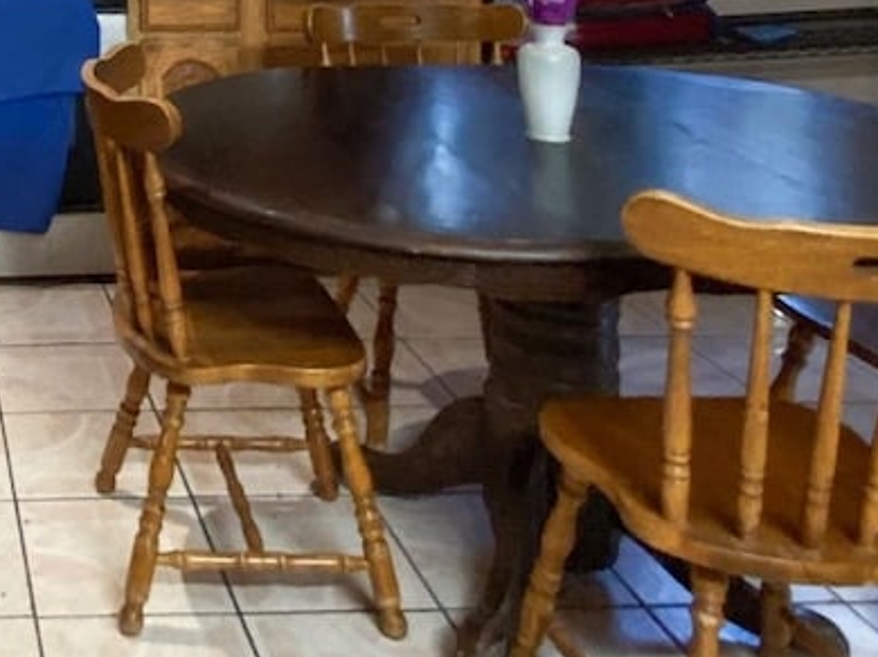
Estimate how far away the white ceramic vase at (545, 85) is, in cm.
282.8
